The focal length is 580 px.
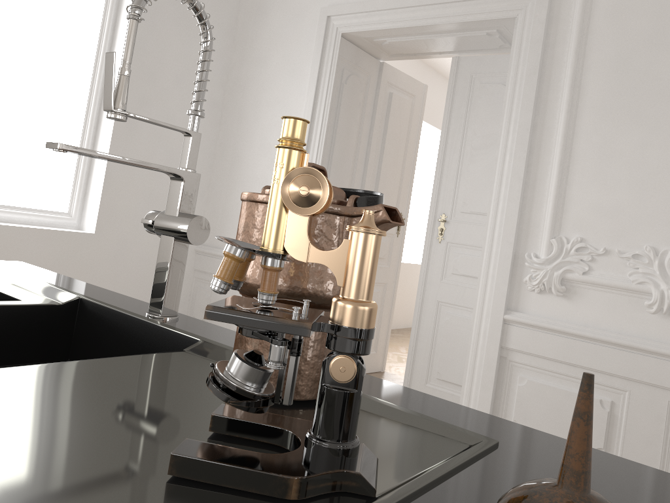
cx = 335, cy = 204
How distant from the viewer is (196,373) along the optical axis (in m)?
0.74

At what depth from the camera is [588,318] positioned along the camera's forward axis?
281 cm

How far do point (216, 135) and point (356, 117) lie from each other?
1119 mm

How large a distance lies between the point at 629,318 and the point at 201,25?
2479 millimetres

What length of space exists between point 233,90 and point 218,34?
430 mm

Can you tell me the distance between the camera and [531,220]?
3030 millimetres

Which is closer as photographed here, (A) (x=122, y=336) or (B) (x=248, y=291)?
(B) (x=248, y=291)

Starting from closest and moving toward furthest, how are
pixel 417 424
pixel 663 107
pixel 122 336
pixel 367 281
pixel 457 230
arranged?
pixel 367 281
pixel 417 424
pixel 122 336
pixel 663 107
pixel 457 230

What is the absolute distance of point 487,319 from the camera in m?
3.08

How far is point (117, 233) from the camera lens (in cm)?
389

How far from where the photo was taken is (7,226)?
3.31 meters

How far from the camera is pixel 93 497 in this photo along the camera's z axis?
1.29 ft

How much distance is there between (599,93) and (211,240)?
9.31 ft

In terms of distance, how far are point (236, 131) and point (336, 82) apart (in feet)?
2.96

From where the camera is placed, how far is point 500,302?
302cm

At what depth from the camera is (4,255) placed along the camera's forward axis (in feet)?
10.9

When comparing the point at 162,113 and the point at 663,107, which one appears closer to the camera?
the point at 663,107

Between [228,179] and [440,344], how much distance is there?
6.41 ft

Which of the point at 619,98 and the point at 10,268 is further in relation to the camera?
the point at 619,98

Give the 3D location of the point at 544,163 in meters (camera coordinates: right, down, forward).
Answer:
(1.10, -0.22, 3.03)

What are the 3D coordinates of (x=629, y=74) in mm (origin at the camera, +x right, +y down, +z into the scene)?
(1448, -642, 2842)

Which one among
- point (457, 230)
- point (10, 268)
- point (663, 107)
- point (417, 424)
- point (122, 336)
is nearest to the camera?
point (417, 424)

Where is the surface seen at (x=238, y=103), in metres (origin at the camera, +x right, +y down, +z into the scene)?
(-0.74, -0.78, 4.42)
